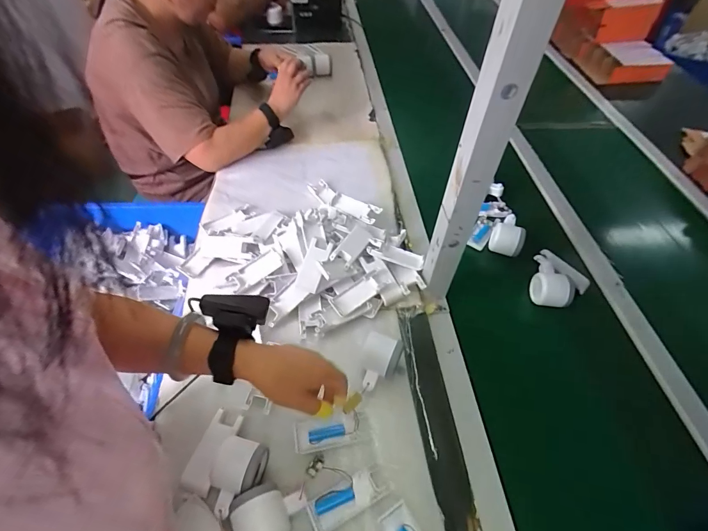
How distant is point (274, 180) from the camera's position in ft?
2.791

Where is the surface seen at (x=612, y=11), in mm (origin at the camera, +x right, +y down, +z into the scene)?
(876, -859, 1232)

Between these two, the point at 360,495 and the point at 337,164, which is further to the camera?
the point at 337,164

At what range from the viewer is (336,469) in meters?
0.470

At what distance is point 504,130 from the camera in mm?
414

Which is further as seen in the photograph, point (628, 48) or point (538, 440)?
point (628, 48)

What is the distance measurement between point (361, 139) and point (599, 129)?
0.705 metres

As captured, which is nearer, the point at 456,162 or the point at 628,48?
the point at 456,162

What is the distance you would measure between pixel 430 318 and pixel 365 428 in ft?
0.697

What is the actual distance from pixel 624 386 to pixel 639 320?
0.126 metres

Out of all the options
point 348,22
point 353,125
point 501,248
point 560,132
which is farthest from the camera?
point 348,22

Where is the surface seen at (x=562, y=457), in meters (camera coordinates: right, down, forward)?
(0.403, 0.371, 0.704)

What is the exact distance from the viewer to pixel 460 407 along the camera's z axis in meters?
0.546

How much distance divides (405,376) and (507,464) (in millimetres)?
368

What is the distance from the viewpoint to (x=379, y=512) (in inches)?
17.13

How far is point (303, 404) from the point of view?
1.307 feet

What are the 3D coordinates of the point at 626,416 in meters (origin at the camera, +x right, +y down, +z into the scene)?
(0.495, 0.275, 0.662)

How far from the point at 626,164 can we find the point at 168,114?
1312 millimetres

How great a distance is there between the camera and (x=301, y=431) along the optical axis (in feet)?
1.602

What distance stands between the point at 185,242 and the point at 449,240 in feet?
2.127

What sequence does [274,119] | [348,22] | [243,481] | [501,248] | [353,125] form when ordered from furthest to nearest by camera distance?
1. [348,22]
2. [353,125]
3. [274,119]
4. [501,248]
5. [243,481]

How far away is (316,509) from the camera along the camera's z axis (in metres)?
0.438

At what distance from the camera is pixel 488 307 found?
70.2cm
